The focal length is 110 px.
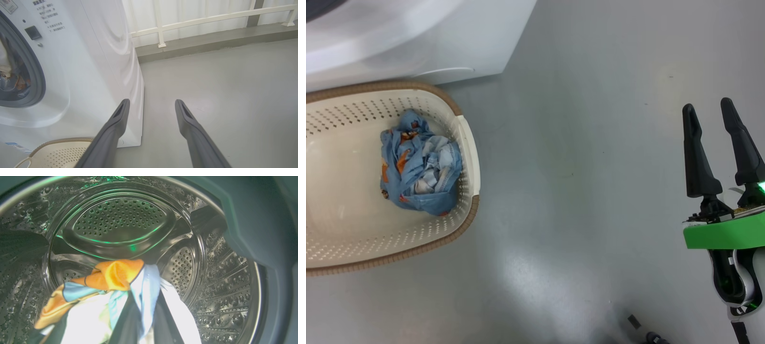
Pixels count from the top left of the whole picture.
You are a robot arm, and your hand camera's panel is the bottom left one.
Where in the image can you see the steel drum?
(121,220)

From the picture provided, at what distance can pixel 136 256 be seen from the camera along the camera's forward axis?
13.37 inches

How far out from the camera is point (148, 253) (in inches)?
13.54

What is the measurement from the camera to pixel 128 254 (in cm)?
33.8
